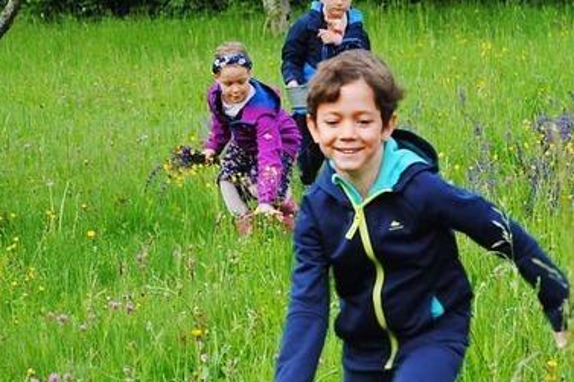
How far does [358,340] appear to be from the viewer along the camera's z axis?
127 inches

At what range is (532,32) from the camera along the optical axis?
13467mm

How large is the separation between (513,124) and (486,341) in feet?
15.2

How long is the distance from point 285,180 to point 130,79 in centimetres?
676

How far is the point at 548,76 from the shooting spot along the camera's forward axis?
1005 cm

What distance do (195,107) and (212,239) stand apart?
16.2 ft

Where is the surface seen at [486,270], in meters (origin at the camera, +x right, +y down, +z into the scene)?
(0.87, 0.35, 5.18)

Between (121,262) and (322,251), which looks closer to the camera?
(322,251)

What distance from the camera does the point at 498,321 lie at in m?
4.42

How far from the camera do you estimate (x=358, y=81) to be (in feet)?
10.2

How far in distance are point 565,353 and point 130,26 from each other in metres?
15.1

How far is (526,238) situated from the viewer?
3032mm

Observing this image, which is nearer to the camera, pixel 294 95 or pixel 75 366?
pixel 75 366

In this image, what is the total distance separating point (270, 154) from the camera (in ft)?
21.5

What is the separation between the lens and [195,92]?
12.0 m

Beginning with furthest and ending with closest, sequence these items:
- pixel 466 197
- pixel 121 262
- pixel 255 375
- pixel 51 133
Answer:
pixel 51 133 → pixel 121 262 → pixel 255 375 → pixel 466 197

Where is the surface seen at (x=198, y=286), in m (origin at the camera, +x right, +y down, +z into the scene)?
(-0.40, 0.43, 5.41)

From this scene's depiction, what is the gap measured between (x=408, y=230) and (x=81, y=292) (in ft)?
9.13

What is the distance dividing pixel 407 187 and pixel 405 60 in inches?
358

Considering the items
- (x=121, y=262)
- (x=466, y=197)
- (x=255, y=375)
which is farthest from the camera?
(x=121, y=262)

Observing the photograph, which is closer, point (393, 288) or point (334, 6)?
point (393, 288)

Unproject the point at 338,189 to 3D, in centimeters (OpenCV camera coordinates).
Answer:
(14, 0, 315)

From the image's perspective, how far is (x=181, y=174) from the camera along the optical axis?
778 centimetres
